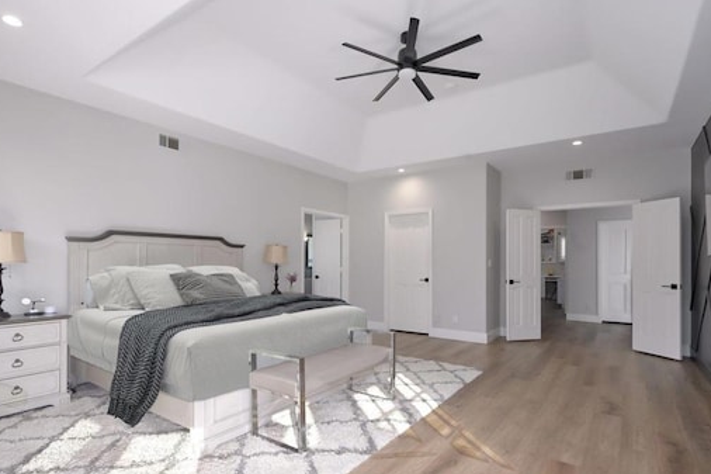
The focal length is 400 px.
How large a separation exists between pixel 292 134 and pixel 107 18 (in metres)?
2.72

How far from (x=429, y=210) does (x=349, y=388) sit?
3.62m

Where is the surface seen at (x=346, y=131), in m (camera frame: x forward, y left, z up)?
(5.83, 0.14, 1.50)

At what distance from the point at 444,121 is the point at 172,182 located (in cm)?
354

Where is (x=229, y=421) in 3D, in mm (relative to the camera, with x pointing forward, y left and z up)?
(2577, 829, -1211)

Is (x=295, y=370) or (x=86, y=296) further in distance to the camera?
(x=86, y=296)

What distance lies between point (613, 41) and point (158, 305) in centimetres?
454

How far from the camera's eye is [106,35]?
9.06 feet

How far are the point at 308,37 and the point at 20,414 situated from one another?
392 centimetres

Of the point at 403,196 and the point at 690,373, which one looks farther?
the point at 403,196

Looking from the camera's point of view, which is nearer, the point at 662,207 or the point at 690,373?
the point at 690,373

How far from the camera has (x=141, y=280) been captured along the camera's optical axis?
3606 mm

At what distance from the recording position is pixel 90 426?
275 cm

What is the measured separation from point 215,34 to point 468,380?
4046mm

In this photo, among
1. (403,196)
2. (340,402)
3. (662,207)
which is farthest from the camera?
(403,196)

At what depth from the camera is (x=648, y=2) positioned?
285cm

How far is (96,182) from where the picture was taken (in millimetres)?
3941

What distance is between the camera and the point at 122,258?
13.3 feet

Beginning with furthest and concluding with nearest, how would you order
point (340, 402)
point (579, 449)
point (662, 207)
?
point (662, 207) → point (340, 402) → point (579, 449)

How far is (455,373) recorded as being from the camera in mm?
4232

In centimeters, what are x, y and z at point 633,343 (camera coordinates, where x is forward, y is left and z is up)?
(551, -370, -143)

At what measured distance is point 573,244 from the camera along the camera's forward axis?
26.8 feet

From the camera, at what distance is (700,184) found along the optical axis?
4.87 m
